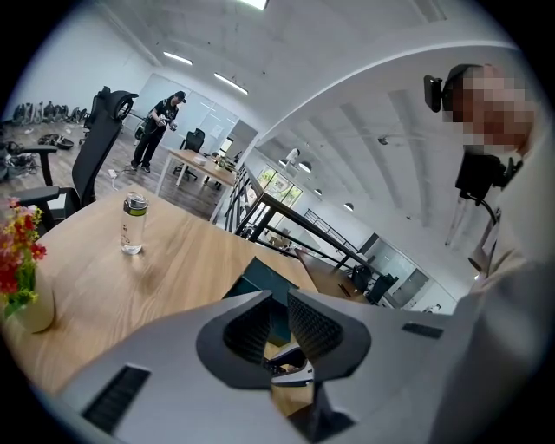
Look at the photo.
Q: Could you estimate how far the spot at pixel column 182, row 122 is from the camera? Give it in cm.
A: 321.8 cm
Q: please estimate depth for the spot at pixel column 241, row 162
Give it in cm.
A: 480.6 cm
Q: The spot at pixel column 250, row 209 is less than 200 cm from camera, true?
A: yes
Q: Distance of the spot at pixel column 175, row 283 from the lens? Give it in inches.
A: 11.9 in
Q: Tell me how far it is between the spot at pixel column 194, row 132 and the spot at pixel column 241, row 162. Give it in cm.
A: 260.8 cm
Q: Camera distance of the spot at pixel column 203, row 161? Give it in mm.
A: 1572 mm
